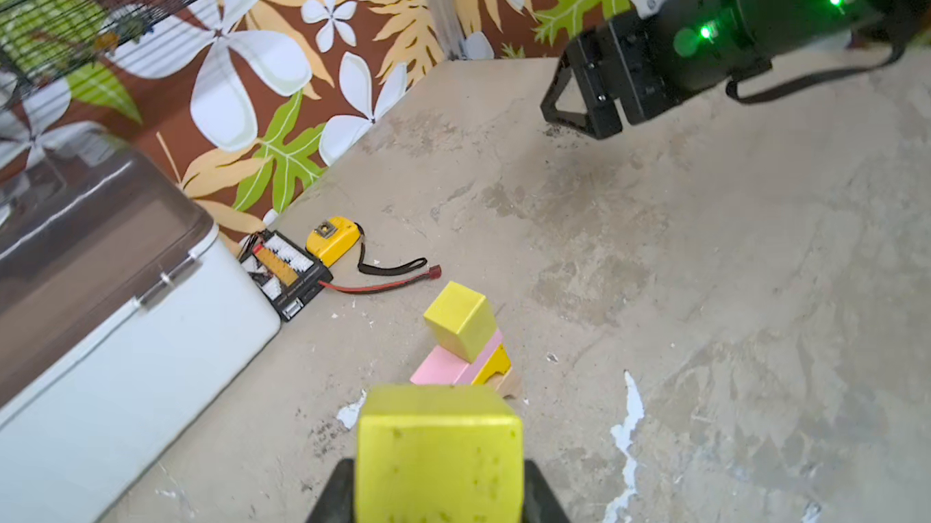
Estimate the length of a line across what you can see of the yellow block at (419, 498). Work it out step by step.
Actual span ≈ 2.9 cm
Edge pixels: (355, 498), (522, 499)
Span in pixels = √((522 − 355)² + (499 − 498)²) = 167 px
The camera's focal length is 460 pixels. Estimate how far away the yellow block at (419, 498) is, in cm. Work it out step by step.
Depth = focal length × actual span ÷ span in pixels = 460 × 2.9 ÷ 167 = 8.0 cm
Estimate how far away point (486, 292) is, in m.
0.421
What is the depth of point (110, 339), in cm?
36.0
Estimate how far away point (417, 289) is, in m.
0.456
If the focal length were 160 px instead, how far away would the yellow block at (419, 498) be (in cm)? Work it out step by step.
Depth = focal length × actual span ÷ span in pixels = 160 × 2.9 ÷ 167 = 2.8 cm
